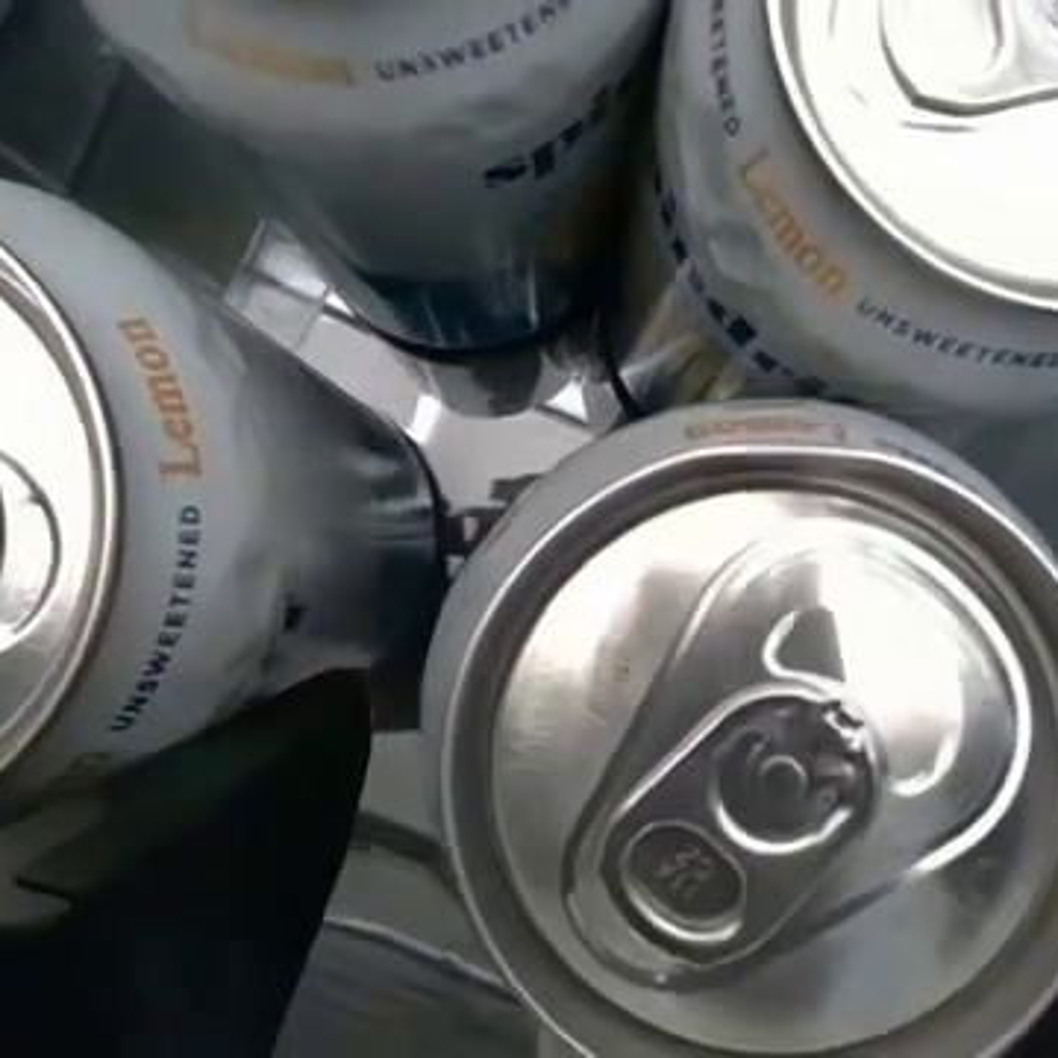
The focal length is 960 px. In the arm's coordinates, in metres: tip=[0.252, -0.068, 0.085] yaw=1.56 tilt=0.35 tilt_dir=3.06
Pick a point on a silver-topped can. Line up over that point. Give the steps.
Silver-topped can: pixel (780, 771)
Where the gripper would land: (700, 701)
Offset right in the picture ≈ 0.002 m
Offset up in the picture ≈ 0.001 m
Picture right, in the arm's axes = (cos(yaw), sin(yaw)) = (cos(1.56), sin(1.56)) = (0.011, 1.000)
Picture up, in the arm's axes = (-sin(yaw), cos(yaw)) = (-1.000, 0.011)
Move = offset right × picture right + offset up × picture up = 0.002 × (0.011, 1.000) + 0.001 × (-1.000, 0.011) = (-0.001, 0.002) m
New position = tip + move = (0.252, -0.068) + (-0.001, 0.002) = (0.251, -0.066) m
Distance to move = √((-0.001)² + 0.002²) = 0.002 m
Lined up to begin with (within 0.02 m)? 0.002 < 0.02, so yes
